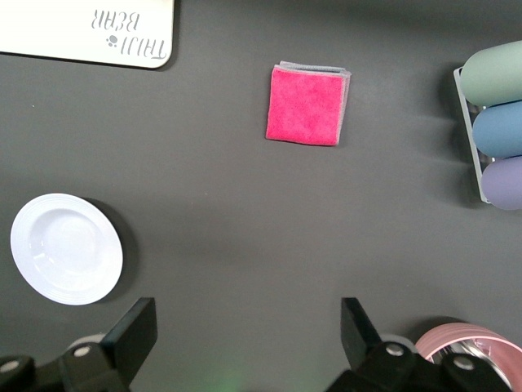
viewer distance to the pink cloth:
50 cm
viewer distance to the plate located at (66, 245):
61 cm
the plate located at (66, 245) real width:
22 cm
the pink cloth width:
12 cm
